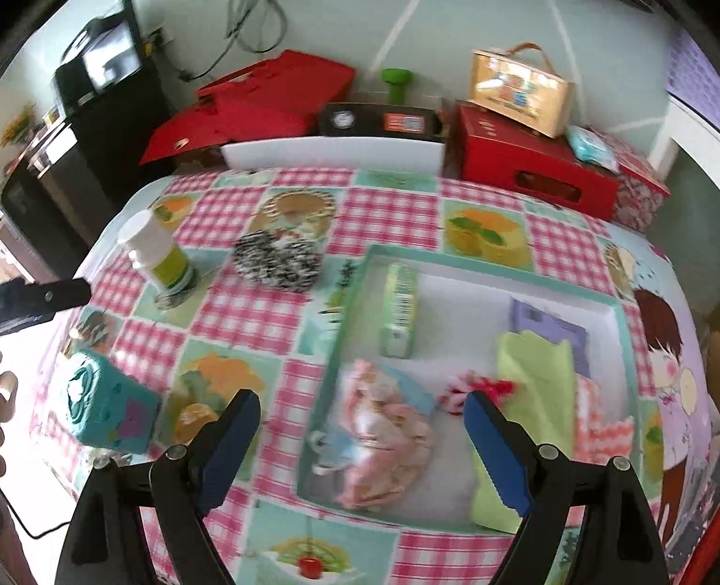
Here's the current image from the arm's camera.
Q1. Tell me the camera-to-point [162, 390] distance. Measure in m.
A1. Roughly 0.227m.

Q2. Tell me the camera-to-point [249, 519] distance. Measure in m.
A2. Roughly 0.161m.

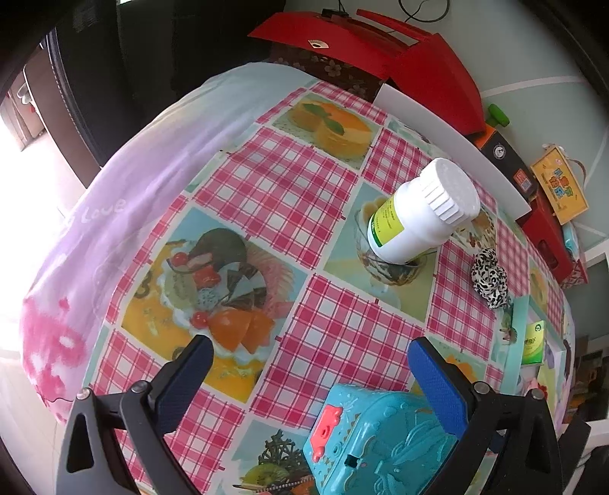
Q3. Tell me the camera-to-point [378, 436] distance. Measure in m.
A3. Roughly 0.084m.

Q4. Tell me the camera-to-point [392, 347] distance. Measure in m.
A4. Roughly 0.185m.

